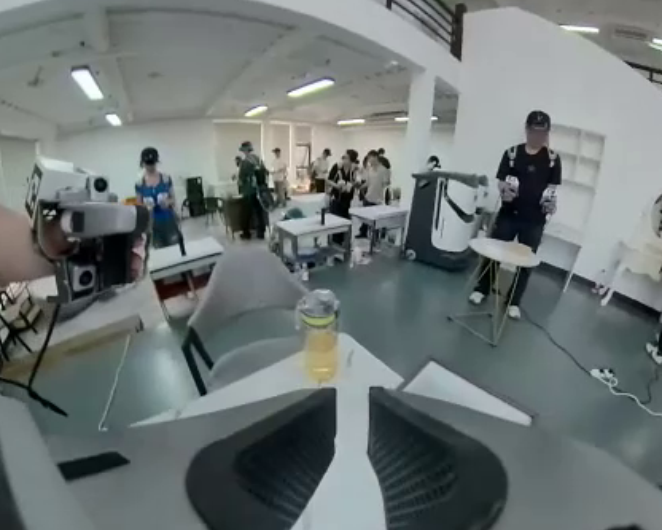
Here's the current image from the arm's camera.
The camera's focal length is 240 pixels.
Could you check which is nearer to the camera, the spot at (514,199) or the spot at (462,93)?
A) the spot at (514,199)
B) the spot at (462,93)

A)

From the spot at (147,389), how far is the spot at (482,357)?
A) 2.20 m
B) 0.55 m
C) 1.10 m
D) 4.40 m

A)

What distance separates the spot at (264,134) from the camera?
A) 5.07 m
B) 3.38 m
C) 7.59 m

A)

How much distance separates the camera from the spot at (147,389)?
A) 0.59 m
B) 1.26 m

B)

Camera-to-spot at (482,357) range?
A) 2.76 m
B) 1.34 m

B)

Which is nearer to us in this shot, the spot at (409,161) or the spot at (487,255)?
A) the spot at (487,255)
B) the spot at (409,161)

A)

